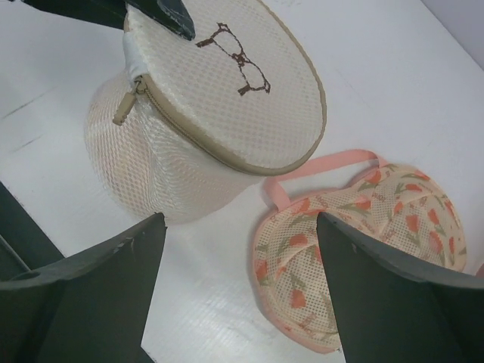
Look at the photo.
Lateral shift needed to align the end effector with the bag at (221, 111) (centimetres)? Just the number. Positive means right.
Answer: -1.0
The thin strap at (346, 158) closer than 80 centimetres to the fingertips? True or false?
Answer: True
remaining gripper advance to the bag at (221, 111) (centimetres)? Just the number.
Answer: 4.9
